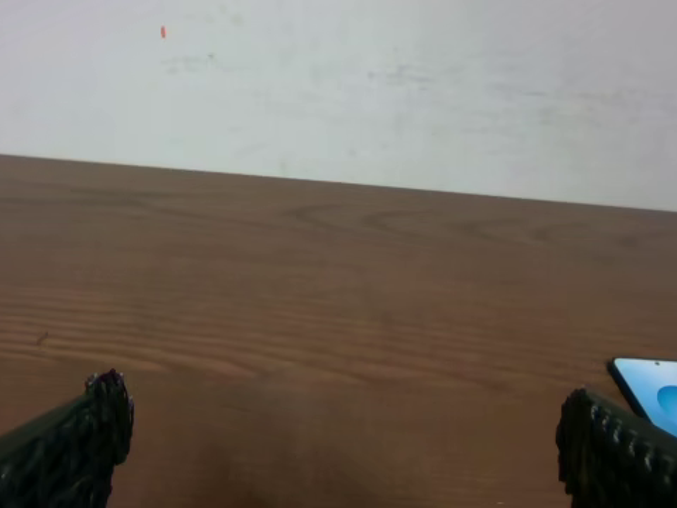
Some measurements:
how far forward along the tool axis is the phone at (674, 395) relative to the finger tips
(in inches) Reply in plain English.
7.0 inches from the fingertips.
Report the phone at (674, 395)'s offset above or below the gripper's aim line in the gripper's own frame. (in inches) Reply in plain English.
It's 6.4 inches down.
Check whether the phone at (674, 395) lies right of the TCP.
yes
